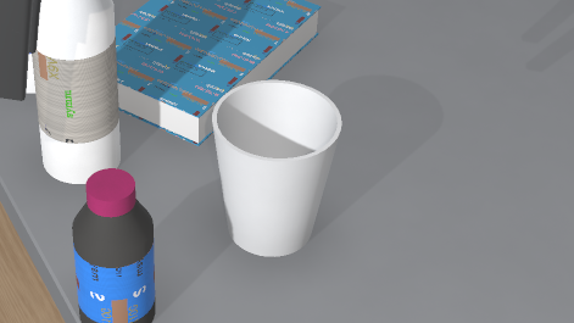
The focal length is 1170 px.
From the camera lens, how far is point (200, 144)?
2.994 ft

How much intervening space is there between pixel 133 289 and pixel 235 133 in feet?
0.479

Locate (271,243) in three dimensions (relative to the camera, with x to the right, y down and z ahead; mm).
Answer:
(-11, 57, 814)

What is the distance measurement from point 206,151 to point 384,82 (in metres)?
0.175

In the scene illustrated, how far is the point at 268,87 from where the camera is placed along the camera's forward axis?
814 millimetres

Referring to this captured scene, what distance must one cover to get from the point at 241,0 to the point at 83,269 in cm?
36.9

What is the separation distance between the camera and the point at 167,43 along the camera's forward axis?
963mm

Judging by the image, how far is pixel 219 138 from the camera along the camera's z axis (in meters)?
0.765

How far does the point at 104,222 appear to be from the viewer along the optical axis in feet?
2.307

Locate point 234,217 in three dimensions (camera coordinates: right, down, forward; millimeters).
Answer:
(-36, 39, 811)

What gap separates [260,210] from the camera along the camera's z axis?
788 mm

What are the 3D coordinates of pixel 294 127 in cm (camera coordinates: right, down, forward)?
(0.5, -2.4, 83.0)

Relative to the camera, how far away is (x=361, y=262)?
2.712 ft

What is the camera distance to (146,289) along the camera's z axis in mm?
745

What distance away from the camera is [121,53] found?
37.38 inches
